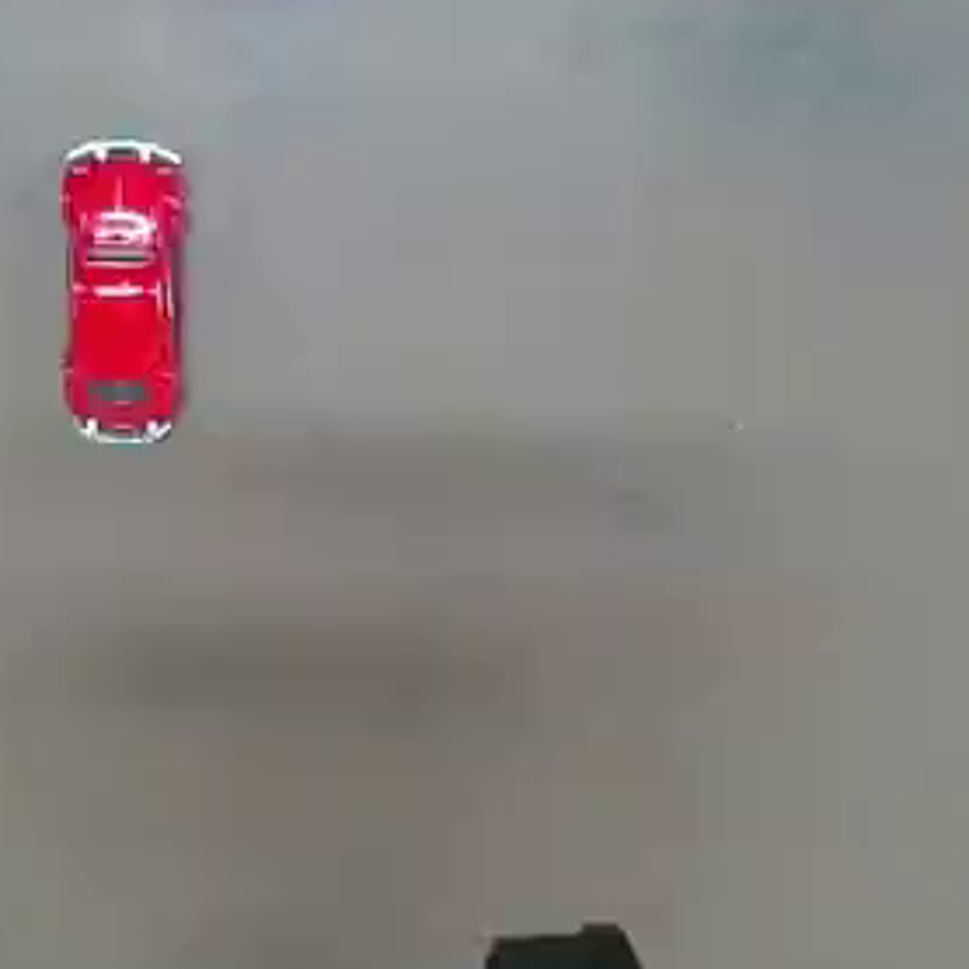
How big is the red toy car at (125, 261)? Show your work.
Physical size ≈ 11.7 cm
Opposite edges: (125, 141), (125, 444)
Size in pixels = 444 − 141 = 303 px
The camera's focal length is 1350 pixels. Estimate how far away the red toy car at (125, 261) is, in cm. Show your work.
Distance = focal length × physical size ÷ size in pixels = 1350 × 11.7 ÷ 303 = 52.1 cm
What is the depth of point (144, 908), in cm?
61.0
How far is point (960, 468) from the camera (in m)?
0.558
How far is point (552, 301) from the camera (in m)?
0.540
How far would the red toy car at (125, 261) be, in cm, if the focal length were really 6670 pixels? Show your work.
Distance = focal length × physical size ÷ size in pixels = 6670 × 11.7 ÷ 303 = 257.6 cm
